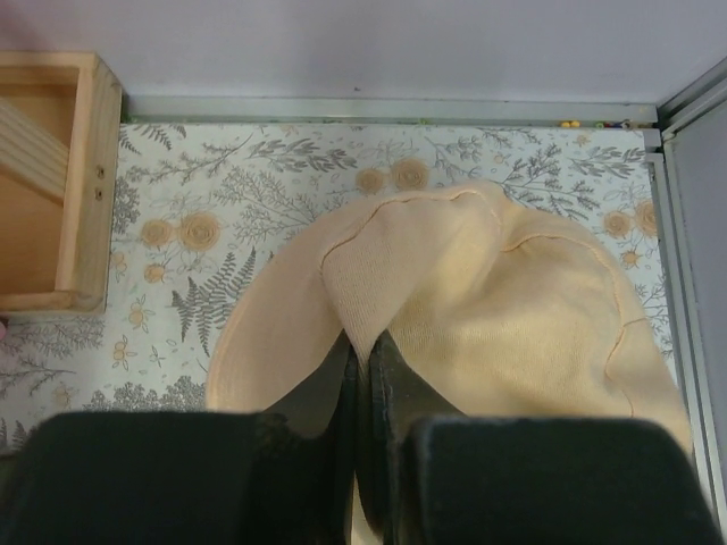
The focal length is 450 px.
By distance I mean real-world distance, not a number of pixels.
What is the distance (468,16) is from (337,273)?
1.086ft

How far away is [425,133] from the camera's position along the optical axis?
0.463 meters

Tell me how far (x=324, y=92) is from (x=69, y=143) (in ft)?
0.828

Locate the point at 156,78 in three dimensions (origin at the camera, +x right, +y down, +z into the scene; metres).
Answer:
(-0.212, -0.200, 0.442)

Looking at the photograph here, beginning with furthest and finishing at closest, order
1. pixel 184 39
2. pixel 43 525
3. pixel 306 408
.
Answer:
pixel 184 39 → pixel 306 408 → pixel 43 525

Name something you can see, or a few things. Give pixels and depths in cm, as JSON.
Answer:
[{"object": "cream hat", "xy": [489, 307], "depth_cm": 16.9}]

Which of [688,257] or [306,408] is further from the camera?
[688,257]

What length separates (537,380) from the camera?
0.166 meters

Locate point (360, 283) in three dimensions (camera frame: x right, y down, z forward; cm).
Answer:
(-0.2, 0.2, 13.6)

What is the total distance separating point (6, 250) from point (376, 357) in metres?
0.447

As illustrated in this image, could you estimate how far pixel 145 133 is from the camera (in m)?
0.443

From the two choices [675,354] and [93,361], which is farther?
[675,354]

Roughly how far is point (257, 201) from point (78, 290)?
0.568ft

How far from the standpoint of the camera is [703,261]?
0.464 m

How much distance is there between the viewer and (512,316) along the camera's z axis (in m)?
0.168

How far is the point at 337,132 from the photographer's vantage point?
0.458 meters

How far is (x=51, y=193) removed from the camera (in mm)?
363

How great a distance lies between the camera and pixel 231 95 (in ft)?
1.522
